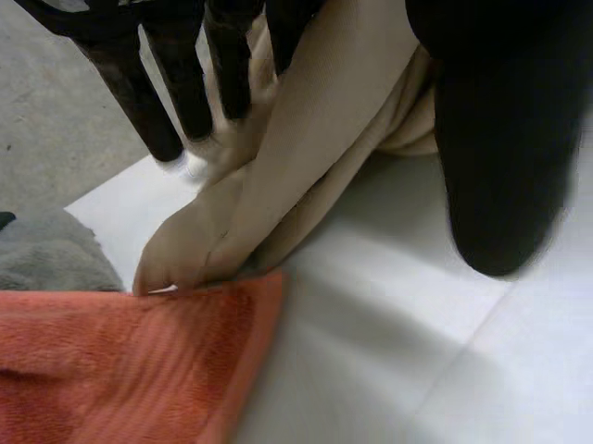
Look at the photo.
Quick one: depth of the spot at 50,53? 468 millimeters
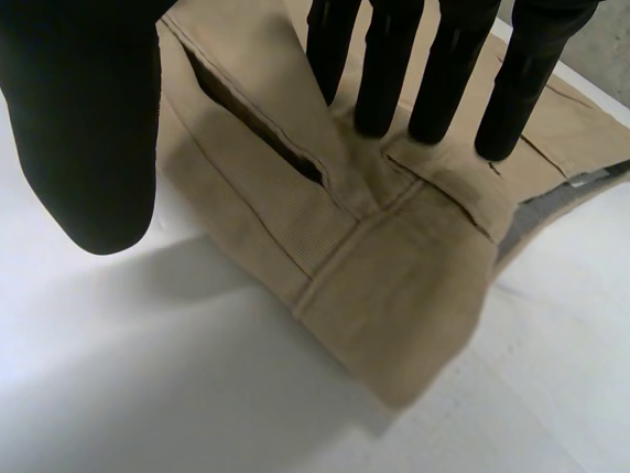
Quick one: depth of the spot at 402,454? 130 millimeters
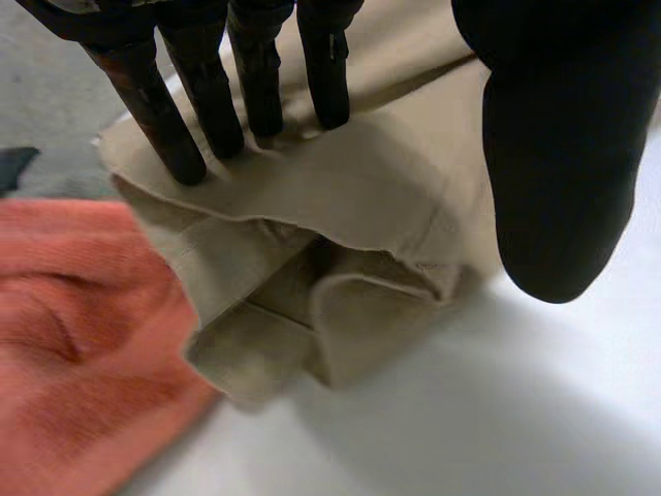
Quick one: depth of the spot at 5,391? 148 millimeters
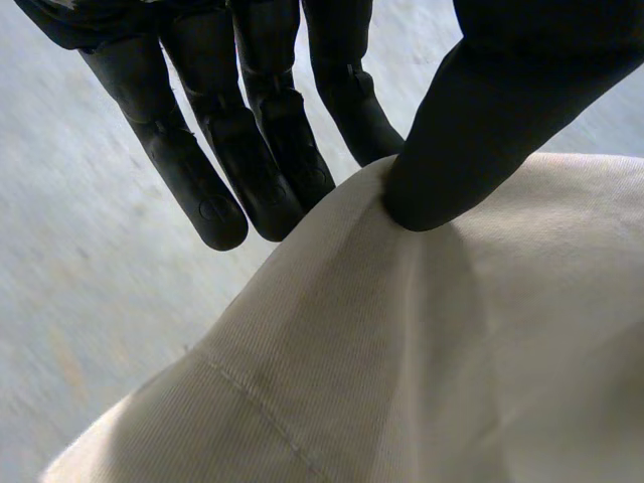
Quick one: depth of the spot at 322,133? 462 millimeters
